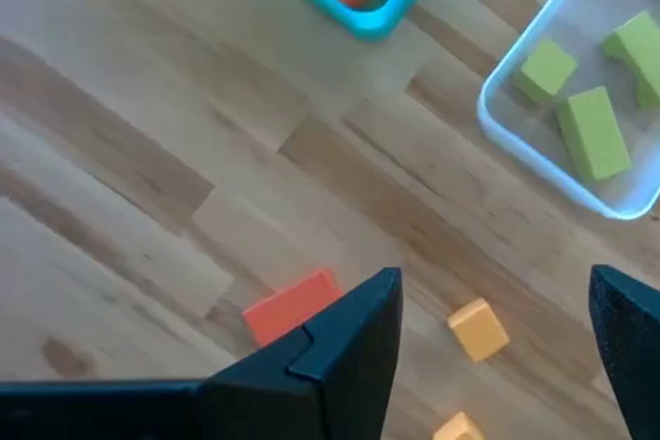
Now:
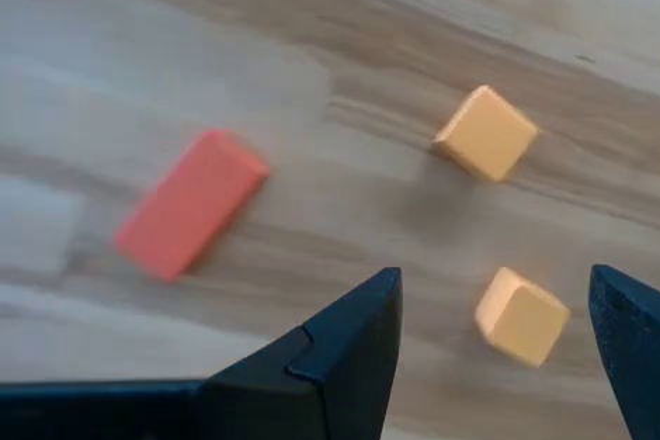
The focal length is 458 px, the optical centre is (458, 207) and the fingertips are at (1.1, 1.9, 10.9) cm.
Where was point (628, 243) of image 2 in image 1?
[549, 427]
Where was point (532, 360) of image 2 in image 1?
out of view
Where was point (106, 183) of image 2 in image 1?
[252, 276]
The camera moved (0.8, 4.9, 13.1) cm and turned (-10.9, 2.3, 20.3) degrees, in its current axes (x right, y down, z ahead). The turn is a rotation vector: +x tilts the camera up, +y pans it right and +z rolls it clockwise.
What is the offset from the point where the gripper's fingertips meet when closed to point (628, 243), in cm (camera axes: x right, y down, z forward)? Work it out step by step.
Same point in image 1: (549, 427)
Lens distortion: small
With the camera's turn undone = (549, 427) rotated by (10.9, -2.3, -20.3) degrees = (576, 290)
Shift in x = 576 - 628 = -52 px
Pixels from centre = 576 - 458 = 118 px
Depth = (focal length × move right - pixels from centre × move ahead) / shift = (458 × 0.8 - 118 × 13.1) / (-52) = (366.4 - 1545.8) / (-52) = -1179.4 / (-52) = 22.7 cm
Right of the camera = (x - centre x) × depth / focal length = (628 - 458) × 22.7 / 458 = 8.4 cm
Down from the camera = (y - centre y) × depth / focal length = (243 - 207) × 22.7 / 458 = 1.8 cm
From the fingertips = (right, down, depth) - fingertips = (8.4, 1.8, 22.7) - (1.1, 1.9, 10.9) = (7.3, -0.1, 11.8) cm
Would closing now pinch that exact spot? no
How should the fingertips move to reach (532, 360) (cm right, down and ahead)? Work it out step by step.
Same point in image 1: out of view, so can't triangulate
Depth by eye ≈ 20.6 cm
Right of the camera = (x - centre x) × depth / focal length = (532 - 458) × 20.6 / 458 = 3.3 cm
Down from the camera = (y - centre y) × depth / focal length = (360 - 207) × 20.6 / 458 = 6.9 cm
From the fingertips = (right, down, depth) - fingertips = (3.3, 6.9, 20.6) - (1.1, 1.9, 10.9) = (2.2, 5.0, 9.7) cm
Would closing now pinch that exact spot? no
